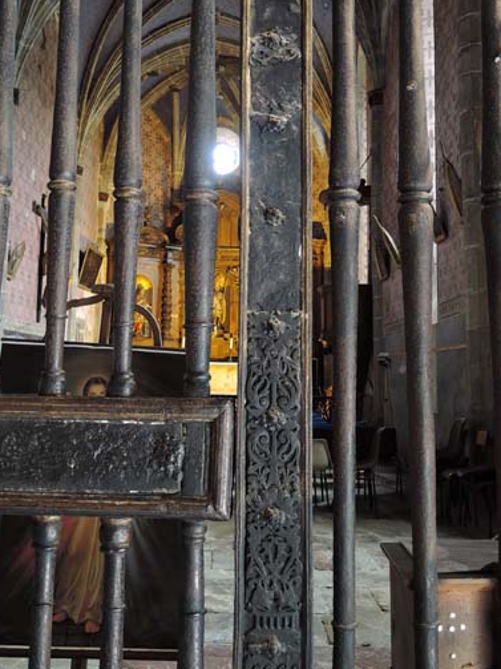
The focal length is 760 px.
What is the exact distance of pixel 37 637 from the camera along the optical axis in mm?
1417

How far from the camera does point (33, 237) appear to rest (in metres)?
13.4

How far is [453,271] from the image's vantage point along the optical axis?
8.77 meters

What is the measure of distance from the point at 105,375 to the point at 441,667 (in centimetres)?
141

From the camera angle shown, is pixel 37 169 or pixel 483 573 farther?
pixel 37 169

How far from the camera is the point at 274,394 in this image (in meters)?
1.39

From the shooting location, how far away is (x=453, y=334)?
8.76 meters

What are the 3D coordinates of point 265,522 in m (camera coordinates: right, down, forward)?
(0.03, 0.33, 1.38)

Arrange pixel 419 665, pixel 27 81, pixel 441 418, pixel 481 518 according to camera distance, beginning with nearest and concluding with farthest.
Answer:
1. pixel 419 665
2. pixel 481 518
3. pixel 441 418
4. pixel 27 81

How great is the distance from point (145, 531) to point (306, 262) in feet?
4.52

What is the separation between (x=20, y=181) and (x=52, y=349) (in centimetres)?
1172

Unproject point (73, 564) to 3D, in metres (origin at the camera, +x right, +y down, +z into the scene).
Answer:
(-0.56, 0.73, 2.49)

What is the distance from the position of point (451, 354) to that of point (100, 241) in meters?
14.2

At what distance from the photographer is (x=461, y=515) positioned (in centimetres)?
744

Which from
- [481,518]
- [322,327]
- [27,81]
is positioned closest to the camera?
[481,518]

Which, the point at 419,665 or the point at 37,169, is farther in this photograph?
the point at 37,169

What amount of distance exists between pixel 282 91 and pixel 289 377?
54cm

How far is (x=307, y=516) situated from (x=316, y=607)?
11.6ft

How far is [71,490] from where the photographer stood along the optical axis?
1385 mm

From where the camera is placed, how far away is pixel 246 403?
4.56ft

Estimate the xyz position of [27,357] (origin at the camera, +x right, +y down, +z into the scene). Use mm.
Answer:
(-735, 72, 2536)

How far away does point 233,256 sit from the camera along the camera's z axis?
2680 cm

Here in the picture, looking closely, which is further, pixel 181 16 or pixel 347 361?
pixel 181 16
